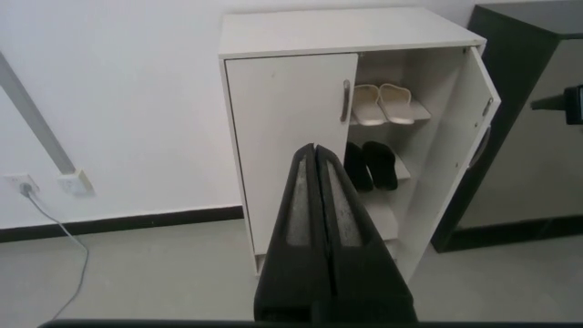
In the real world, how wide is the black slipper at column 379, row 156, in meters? 0.09
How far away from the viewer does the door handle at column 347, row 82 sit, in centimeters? 66
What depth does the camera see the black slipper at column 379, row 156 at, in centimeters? 105
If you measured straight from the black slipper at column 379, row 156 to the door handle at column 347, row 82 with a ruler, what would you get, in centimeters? 46
